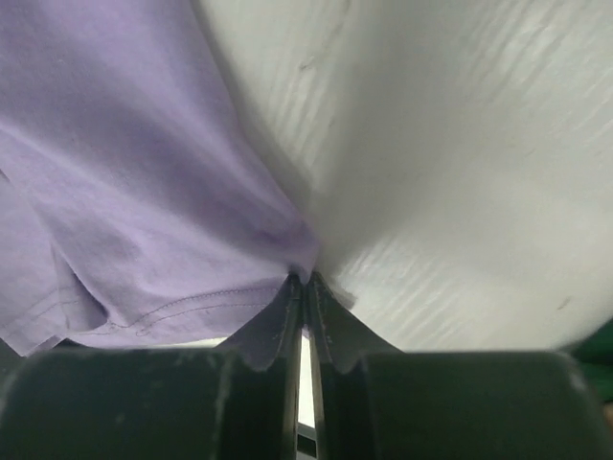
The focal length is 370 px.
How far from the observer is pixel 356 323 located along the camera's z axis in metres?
0.09

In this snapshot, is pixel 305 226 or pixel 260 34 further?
pixel 305 226

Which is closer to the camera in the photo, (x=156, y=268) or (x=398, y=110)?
(x=398, y=110)

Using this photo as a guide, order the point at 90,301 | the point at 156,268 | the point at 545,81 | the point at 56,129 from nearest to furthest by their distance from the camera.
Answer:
the point at 545,81 < the point at 56,129 < the point at 156,268 < the point at 90,301

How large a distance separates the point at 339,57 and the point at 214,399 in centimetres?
9.1

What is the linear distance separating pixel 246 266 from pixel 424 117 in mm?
84

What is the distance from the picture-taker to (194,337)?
186 millimetres

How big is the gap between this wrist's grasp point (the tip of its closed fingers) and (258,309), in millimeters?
28

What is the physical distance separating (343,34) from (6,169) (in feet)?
0.43

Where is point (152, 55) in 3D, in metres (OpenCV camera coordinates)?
(-0.043, -0.050, 0.103)

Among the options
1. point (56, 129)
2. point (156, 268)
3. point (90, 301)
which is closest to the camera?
point (56, 129)

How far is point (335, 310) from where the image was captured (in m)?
0.10

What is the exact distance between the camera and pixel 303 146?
11.6 centimetres

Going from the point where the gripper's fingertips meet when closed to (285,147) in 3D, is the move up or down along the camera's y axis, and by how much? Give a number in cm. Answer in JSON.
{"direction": "up", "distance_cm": 4.5}

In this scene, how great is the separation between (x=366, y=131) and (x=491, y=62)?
0.116ft

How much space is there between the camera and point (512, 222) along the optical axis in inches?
4.53

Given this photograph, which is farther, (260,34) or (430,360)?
(260,34)

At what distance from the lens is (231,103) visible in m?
0.11

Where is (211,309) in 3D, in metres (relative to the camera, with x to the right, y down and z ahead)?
(-0.044, 0.033, 0.169)

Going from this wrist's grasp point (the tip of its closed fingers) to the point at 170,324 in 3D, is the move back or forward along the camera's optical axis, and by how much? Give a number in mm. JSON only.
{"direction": "forward", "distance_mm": 30}

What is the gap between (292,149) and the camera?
117 mm

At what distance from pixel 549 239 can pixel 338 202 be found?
0.07 metres

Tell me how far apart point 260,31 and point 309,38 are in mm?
14

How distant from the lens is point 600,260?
0.12 meters

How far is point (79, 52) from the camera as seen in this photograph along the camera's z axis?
4.28 inches

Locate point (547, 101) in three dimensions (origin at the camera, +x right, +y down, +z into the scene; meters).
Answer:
(0.060, -0.033, 0.092)

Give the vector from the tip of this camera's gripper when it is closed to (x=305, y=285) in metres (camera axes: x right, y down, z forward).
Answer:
(0.000, 0.000, -0.017)
